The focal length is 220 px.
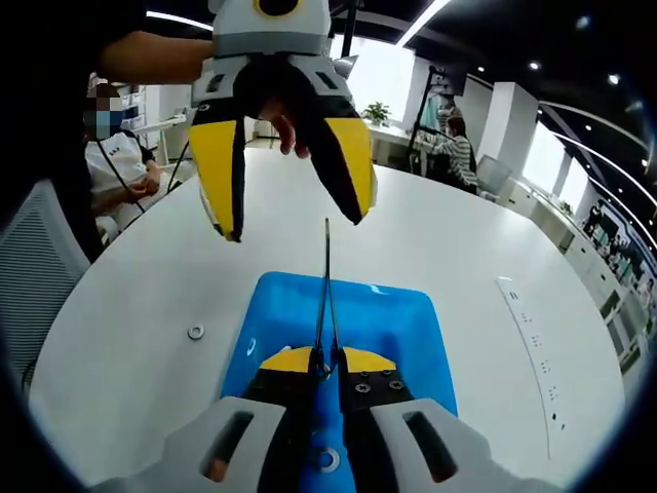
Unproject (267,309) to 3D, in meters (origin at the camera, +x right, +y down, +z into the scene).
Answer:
(-0.043, 0.040, 0.142)

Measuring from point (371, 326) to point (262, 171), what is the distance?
40.5 cm

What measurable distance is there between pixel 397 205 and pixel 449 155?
71.14 inches

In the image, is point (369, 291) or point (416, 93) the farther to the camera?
point (416, 93)

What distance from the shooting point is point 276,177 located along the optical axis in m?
0.42

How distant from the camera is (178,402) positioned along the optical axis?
9.6 centimetres

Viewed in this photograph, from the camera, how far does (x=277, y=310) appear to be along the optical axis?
154 millimetres

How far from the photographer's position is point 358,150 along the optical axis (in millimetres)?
83

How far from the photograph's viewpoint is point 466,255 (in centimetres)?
30.1

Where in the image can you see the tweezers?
(327, 272)

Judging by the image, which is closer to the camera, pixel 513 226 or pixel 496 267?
pixel 496 267

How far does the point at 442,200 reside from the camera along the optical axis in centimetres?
47.9

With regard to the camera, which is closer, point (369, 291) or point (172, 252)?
point (369, 291)

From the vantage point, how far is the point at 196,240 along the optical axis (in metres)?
0.23

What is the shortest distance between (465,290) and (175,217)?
41.7cm

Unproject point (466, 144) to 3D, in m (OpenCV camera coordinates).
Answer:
(1.219, -0.953, 1.480)

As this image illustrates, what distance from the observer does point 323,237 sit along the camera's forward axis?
10.80 inches

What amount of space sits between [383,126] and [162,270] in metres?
3.03
